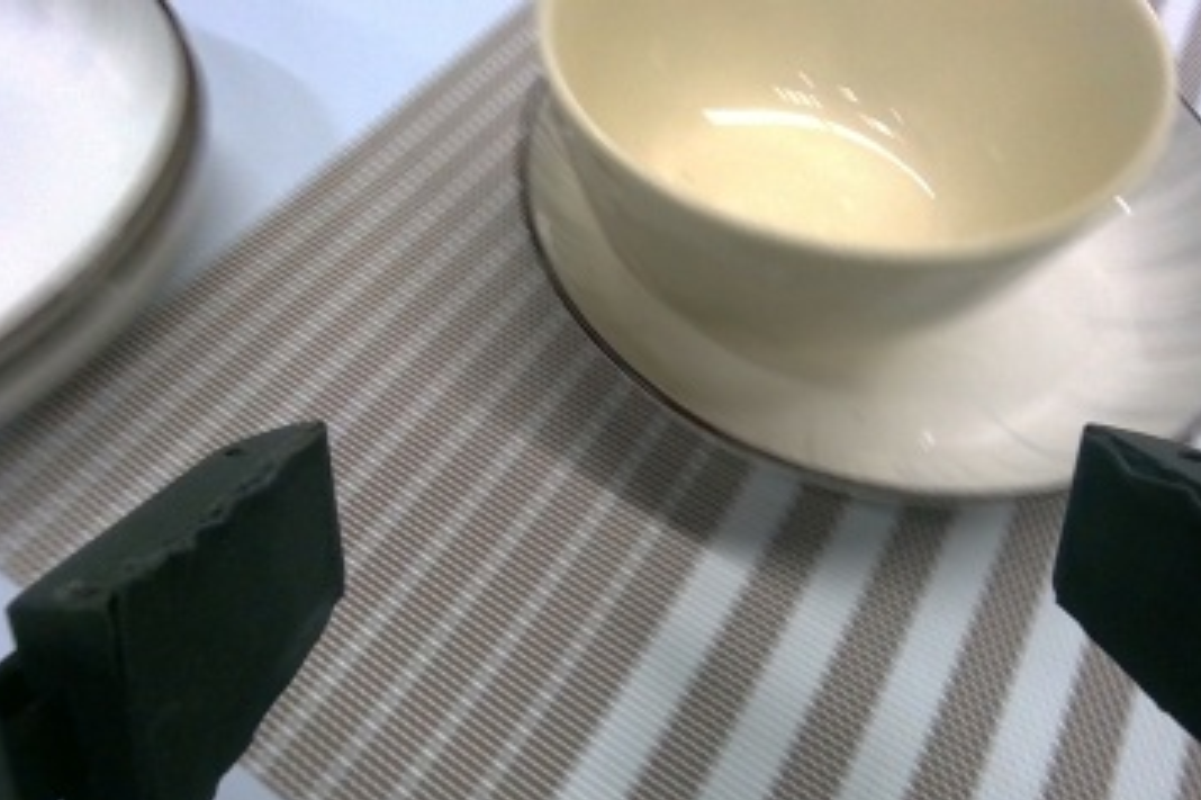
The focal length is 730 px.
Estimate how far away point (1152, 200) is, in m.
0.196
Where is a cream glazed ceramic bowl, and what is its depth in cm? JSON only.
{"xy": [841, 153], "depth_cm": 20.4}
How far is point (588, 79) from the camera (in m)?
0.161
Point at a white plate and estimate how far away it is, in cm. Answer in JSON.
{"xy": [1114, 345], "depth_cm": 18.1}
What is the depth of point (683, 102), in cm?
19.5
